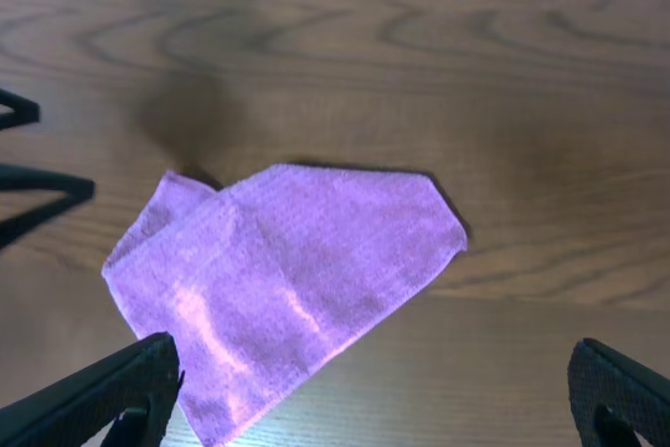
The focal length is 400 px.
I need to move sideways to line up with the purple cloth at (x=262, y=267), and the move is 0.090 m left.
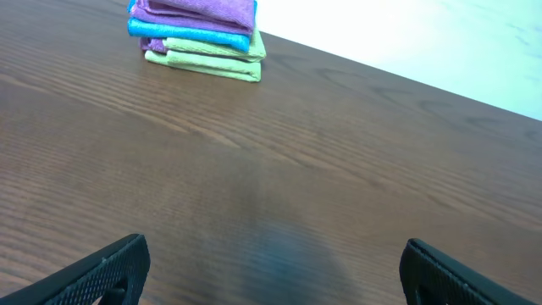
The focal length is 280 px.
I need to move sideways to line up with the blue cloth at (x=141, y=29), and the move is 0.169 m left.
